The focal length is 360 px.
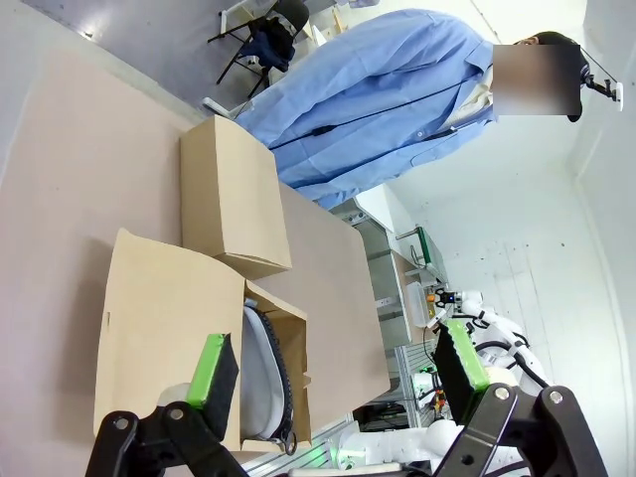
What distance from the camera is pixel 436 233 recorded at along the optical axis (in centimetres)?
345.8

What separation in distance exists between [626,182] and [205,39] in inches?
135.56

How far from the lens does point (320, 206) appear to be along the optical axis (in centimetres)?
107.2

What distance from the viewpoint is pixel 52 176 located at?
0.35 metres

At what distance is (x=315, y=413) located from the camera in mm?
726

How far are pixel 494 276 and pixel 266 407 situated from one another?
3106 mm

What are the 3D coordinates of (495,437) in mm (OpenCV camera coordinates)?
(42, 46, 70)

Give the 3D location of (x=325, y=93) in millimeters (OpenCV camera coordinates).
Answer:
(17, -338, 768)

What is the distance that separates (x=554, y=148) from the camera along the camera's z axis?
2.81 metres

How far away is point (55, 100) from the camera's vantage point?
363 mm

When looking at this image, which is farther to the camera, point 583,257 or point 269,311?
point 583,257

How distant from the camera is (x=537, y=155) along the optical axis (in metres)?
2.91

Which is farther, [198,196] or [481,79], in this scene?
[481,79]

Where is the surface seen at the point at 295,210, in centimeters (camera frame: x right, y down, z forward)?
(-5.7, -8.6, 92.0)

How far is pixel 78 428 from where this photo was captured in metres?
0.29

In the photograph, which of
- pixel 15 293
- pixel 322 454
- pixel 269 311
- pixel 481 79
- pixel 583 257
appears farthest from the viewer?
pixel 583 257

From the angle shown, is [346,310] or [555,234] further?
[555,234]

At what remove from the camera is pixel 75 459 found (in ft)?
0.89

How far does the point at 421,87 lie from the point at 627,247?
9.110 ft

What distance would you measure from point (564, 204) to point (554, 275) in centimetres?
71.5

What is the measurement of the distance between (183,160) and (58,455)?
474 millimetres

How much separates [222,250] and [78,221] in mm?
200

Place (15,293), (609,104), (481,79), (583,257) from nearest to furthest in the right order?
(15,293), (481,79), (609,104), (583,257)
